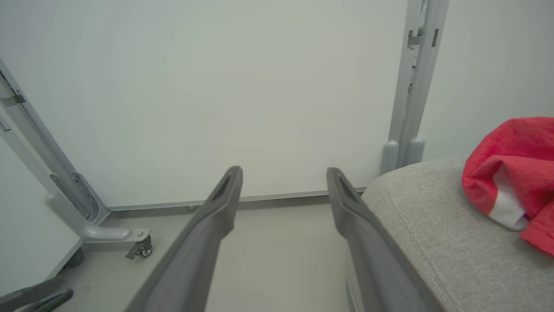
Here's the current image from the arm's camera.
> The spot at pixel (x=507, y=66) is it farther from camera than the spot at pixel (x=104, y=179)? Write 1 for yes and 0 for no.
0
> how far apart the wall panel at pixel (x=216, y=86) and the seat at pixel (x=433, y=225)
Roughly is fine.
about 47 cm
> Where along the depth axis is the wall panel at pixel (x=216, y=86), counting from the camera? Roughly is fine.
about 49 cm
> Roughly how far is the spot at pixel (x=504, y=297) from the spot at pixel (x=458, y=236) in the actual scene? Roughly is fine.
about 6 cm
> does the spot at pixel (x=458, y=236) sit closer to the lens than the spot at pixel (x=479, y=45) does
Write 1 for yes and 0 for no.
1
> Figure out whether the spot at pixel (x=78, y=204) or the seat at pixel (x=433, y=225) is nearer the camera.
the seat at pixel (x=433, y=225)
